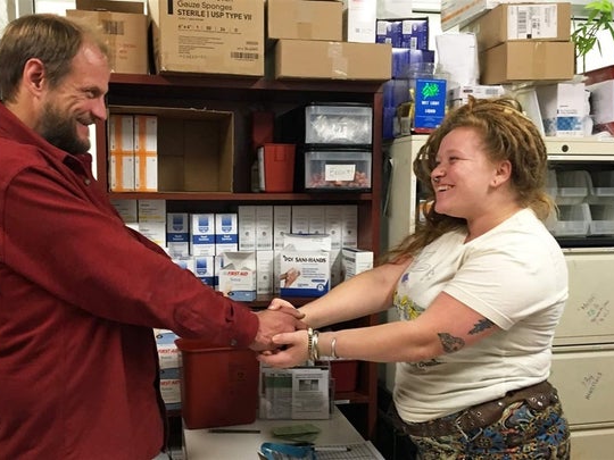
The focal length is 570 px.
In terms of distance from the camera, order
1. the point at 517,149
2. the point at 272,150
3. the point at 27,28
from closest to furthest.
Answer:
1. the point at 27,28
2. the point at 517,149
3. the point at 272,150

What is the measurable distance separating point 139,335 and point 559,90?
72.3 inches

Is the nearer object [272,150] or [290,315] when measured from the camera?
[290,315]

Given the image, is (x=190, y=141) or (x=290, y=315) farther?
(x=190, y=141)

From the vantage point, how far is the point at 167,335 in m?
2.16

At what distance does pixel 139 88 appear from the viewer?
2.06 m

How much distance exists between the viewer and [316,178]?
82.6 inches

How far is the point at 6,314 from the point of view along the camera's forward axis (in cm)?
121

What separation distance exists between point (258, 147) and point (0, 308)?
1264 mm

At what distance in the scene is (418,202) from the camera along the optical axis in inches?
83.7

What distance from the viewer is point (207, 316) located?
4.28 feet

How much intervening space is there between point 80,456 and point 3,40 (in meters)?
0.96

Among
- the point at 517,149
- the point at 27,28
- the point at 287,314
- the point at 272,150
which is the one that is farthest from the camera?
the point at 272,150

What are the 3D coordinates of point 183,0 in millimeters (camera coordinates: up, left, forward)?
(753, 405, 1841)

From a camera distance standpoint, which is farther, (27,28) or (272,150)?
(272,150)

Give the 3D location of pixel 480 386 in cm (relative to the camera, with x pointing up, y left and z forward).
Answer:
(-40, -44, 148)

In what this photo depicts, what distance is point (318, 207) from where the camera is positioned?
235 centimetres

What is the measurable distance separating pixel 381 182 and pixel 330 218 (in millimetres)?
259

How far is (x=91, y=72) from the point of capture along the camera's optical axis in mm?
1302

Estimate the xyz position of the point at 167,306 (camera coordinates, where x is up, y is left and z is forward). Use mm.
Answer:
(-168, 307, 1235)

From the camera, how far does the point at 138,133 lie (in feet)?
6.65

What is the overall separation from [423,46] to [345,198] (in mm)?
766

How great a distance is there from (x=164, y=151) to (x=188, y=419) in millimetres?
1048
